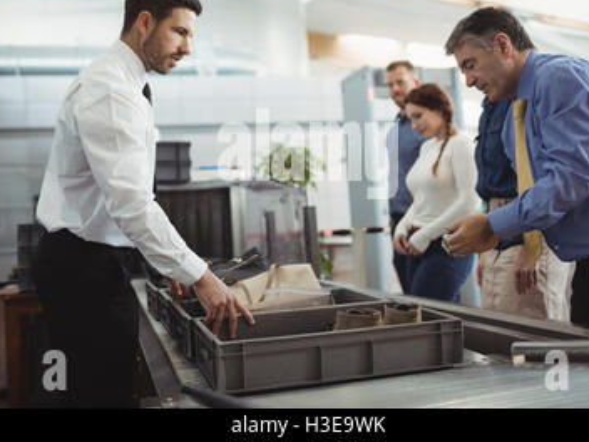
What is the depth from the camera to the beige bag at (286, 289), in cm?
120.7
